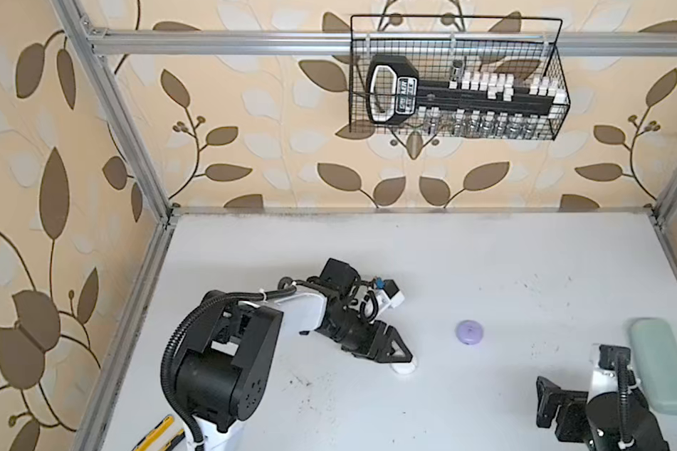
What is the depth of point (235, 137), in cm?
110.7
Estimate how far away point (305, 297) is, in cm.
74.1
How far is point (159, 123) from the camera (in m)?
1.10
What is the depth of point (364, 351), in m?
0.89
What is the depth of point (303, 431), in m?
0.90
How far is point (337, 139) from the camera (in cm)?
110.5
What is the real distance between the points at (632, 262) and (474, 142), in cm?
43.0
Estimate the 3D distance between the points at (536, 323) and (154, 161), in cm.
89.0
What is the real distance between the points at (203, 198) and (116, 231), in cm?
23.6
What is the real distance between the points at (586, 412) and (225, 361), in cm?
41.2
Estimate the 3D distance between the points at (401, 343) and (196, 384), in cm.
42.5
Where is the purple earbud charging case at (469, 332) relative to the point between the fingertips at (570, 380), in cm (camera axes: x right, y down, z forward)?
-11.7, -4.6, 20.9
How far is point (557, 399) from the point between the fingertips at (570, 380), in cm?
9.7
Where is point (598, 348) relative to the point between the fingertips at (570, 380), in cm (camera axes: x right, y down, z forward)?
0.1, -6.4, -9.9
